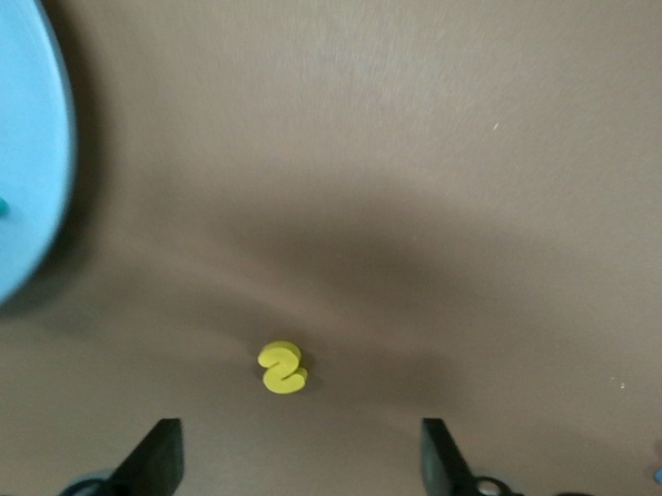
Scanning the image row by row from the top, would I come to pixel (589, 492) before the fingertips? No.
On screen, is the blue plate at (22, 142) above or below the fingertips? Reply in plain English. The blue plate at (22, 142) appears above the fingertips in the image.
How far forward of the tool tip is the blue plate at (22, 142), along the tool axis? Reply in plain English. The remaining forward travel before the fingers are even with the blue plate at (22, 142) is 1.1 in.
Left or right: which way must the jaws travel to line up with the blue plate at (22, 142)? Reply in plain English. Relative to the gripper, the blue plate at (22, 142) is on the left.
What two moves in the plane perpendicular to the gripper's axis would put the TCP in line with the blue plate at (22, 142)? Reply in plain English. The sideways and vertical offset from the gripper's axis to the blue plate at (22, 142) is 4.7 in left and 4.5 in up.
